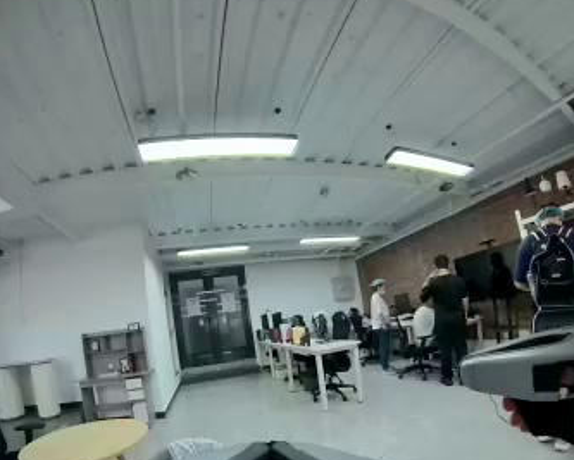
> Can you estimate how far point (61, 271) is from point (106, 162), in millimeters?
~1912 mm
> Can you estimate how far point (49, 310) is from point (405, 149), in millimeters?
~4672 mm
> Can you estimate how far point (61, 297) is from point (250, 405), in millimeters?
~3074 mm
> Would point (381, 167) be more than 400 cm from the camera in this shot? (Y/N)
N
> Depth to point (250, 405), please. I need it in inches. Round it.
I'd say 113 in.
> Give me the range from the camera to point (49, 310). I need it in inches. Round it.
About 104 in.
